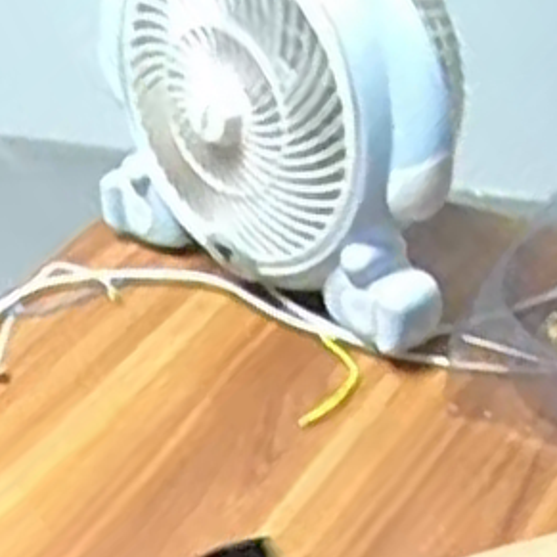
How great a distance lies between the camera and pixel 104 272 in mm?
842

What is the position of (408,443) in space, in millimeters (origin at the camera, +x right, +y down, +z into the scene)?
(69, 87, 683)

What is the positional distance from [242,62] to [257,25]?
2.2 centimetres

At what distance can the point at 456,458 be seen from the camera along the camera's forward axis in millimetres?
672

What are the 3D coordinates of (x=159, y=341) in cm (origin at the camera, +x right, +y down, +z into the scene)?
(-7.1, 3.8, 78.4)

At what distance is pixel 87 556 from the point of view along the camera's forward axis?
0.649 metres

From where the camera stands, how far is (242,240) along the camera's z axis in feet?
2.599

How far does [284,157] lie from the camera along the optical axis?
2.415 feet

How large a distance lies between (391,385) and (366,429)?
0.041 metres

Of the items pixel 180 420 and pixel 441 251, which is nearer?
pixel 180 420

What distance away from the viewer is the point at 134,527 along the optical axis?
0.661 meters

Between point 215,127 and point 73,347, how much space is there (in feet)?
0.516

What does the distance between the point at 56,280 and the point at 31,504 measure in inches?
8.04

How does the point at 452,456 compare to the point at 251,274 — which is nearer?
the point at 452,456

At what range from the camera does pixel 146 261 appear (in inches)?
33.53

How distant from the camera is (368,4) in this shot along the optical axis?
2.231 ft

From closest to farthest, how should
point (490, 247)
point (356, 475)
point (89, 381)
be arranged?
point (356, 475), point (89, 381), point (490, 247)

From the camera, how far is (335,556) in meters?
0.620

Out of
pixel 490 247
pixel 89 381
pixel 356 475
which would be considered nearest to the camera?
pixel 356 475

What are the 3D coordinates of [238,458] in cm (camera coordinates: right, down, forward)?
(-2.2, 9.6, 69.0)

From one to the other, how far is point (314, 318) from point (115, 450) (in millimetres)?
150

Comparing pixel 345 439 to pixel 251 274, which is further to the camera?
pixel 251 274

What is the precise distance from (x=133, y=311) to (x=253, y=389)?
120 millimetres
